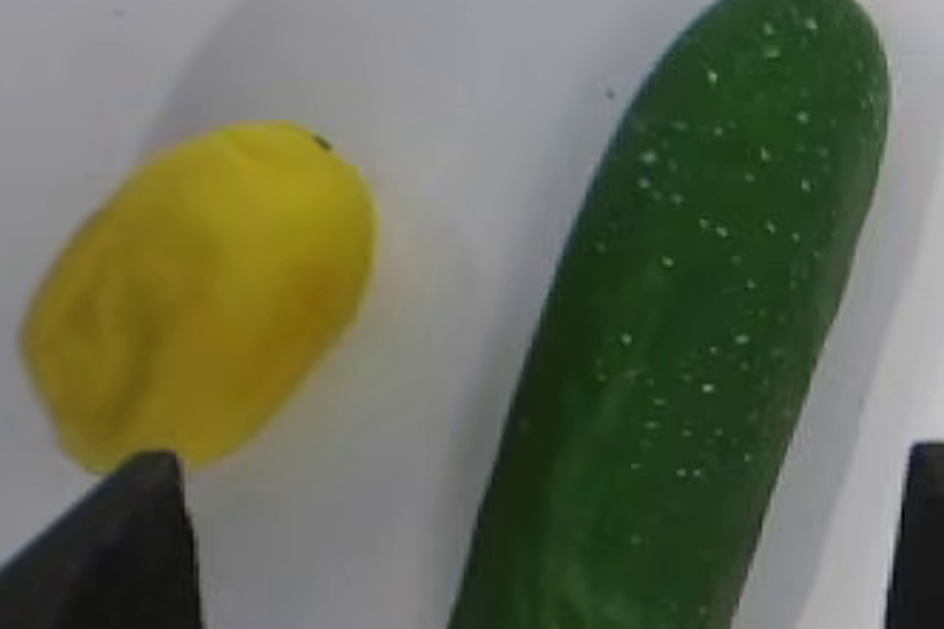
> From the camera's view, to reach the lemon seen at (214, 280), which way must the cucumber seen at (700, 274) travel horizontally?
left
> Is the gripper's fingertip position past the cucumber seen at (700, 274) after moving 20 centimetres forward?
yep
